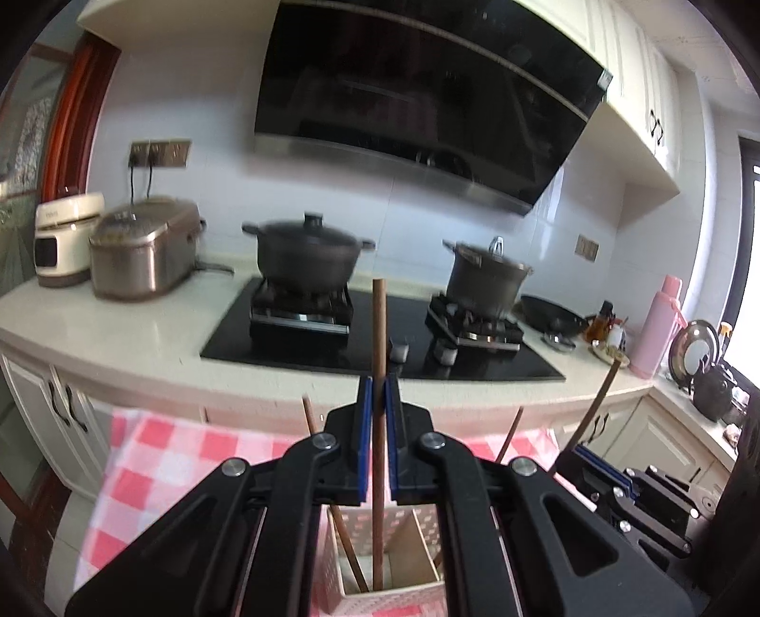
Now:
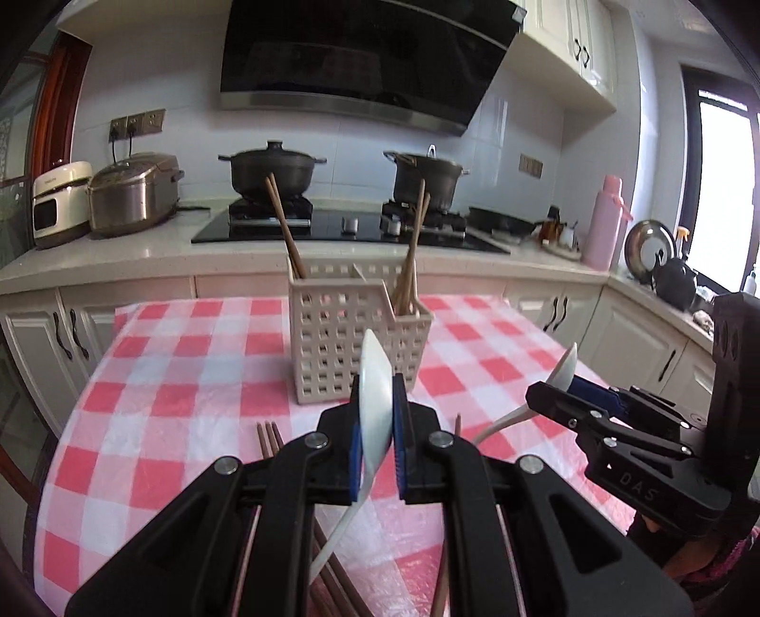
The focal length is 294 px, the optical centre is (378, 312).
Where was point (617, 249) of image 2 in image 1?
[664, 353]
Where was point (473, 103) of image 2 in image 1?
[543, 181]
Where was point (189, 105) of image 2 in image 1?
[218, 141]
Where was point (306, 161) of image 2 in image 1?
[350, 252]
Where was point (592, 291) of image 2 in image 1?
[632, 401]
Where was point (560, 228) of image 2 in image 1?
[610, 327]
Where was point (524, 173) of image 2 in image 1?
[579, 257]
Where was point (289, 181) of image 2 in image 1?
[328, 276]
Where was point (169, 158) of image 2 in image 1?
[188, 211]
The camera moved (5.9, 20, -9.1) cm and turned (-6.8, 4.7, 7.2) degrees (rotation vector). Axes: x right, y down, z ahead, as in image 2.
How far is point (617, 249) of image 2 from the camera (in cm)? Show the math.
Same point in image 1: (664, 353)
Lens distortion: too large to triangulate
Depth ≈ 94.7 cm
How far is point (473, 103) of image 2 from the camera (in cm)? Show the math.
Same point in image 1: (543, 181)
Lens distortion: too large to triangulate
Depth ≈ 84.9 cm
